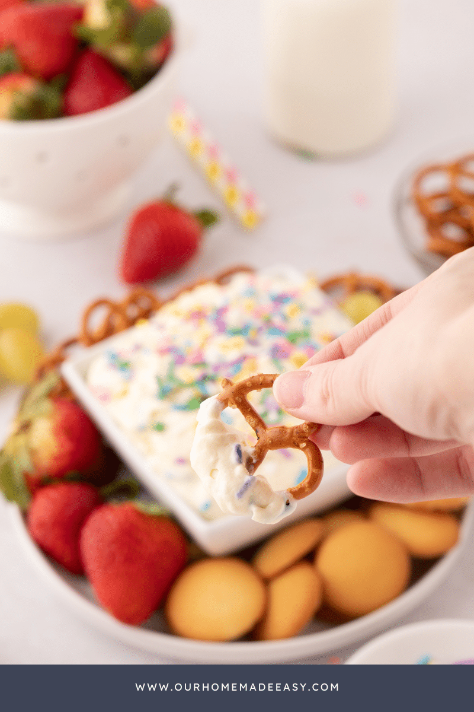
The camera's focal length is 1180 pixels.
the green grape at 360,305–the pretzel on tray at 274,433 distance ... 19.4 cm
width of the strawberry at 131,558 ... 4.0 cm
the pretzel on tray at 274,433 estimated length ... 4.4 cm
